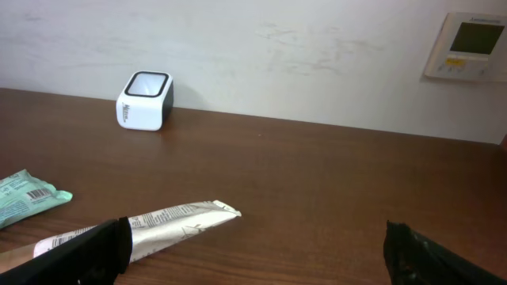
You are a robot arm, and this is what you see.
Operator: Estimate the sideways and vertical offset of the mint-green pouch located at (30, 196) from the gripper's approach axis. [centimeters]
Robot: It's 26.2 centimeters left and 11.3 centimeters down.
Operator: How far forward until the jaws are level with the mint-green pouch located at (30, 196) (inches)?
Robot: 6.8 inches from the fingertips.
